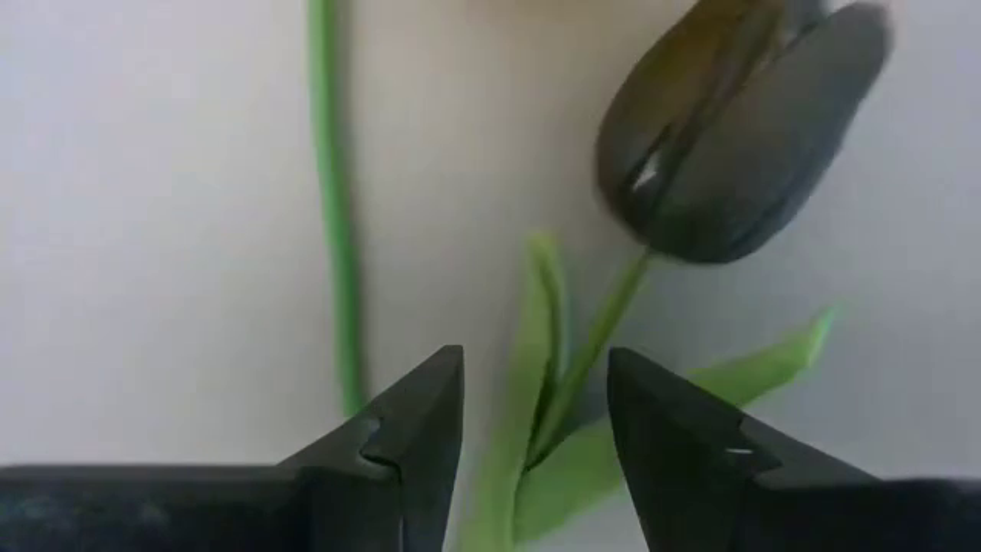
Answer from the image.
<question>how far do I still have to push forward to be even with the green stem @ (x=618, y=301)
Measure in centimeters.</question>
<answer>Something like 0.7 centimeters.</answer>
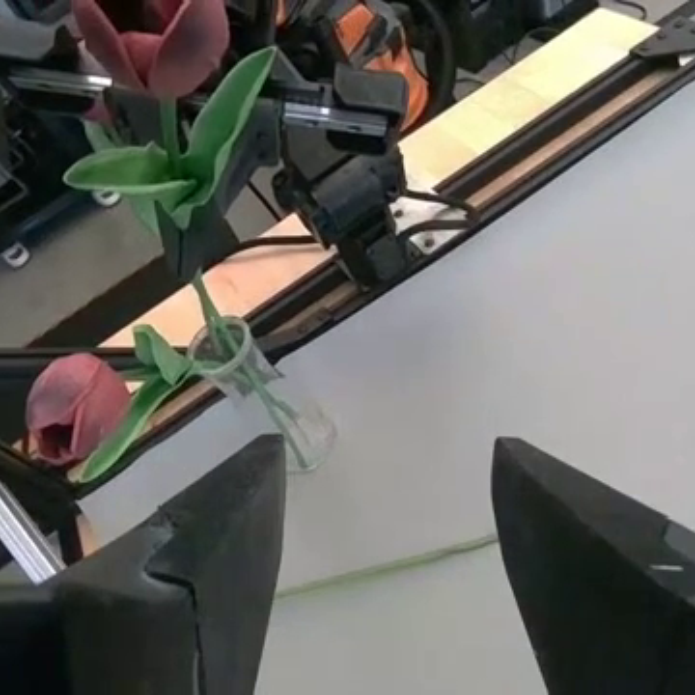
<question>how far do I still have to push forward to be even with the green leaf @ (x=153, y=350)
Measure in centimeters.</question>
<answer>Something like 16.8 centimeters.</answer>
